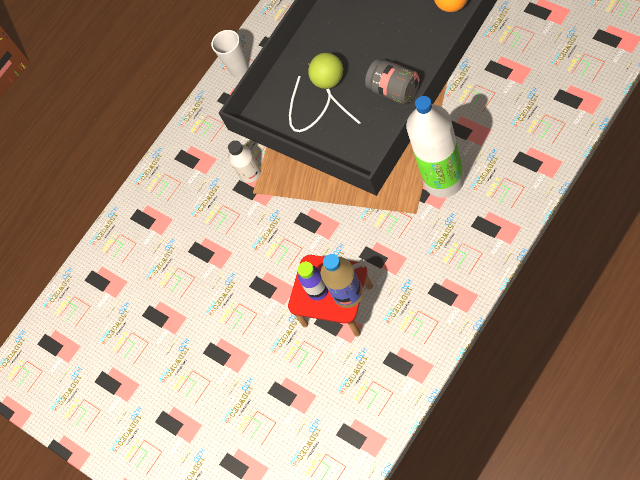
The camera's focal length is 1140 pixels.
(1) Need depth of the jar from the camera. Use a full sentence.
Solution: The jar lies at roughly 8.1 ft from the camera.
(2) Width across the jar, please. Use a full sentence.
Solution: The width across the jar works out to 0.2 ft.
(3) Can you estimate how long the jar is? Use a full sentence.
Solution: The longest side of the jar is approximately 0.4 ft.
